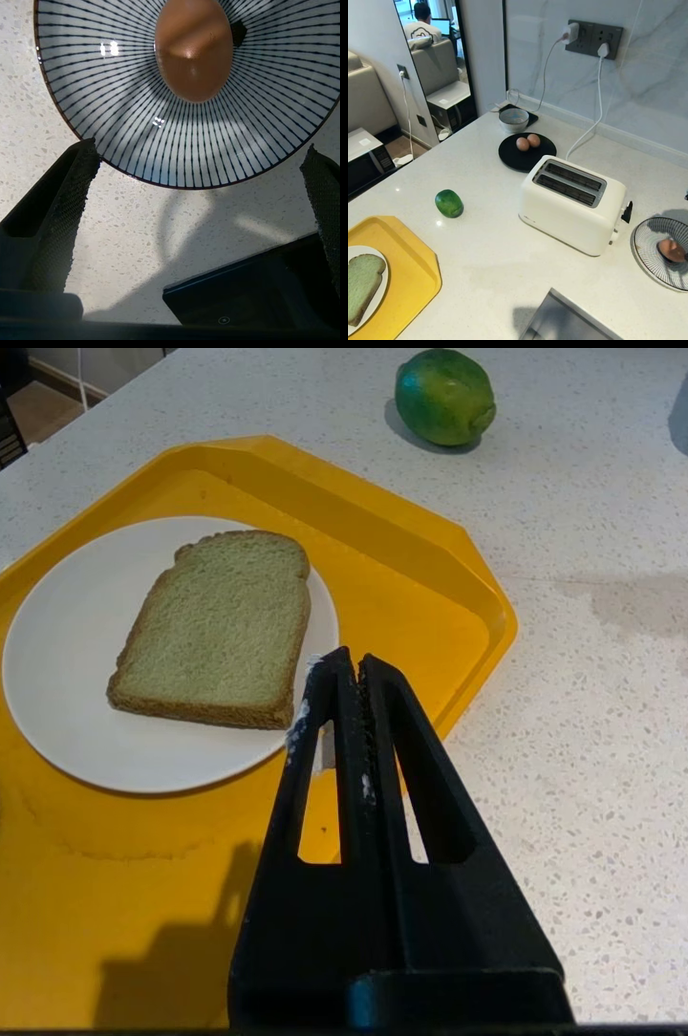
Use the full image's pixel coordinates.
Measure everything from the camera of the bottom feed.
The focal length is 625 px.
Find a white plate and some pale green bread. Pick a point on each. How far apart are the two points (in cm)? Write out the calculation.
White plate: pixel (67, 663), depth ≈ 37.5 cm
Pale green bread: pixel (216, 625), depth ≈ 36.6 cm
Offset across the image ≈ 9.4 cm
Depth offset = 37.5 - 36.6 = 0.9 cm
Total distance = √(offset across the image² + depth offset²) = √(9.4² + 0.9²) = 9.4 cm
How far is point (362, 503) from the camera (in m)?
0.425
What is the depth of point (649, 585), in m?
0.421
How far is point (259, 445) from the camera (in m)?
0.458
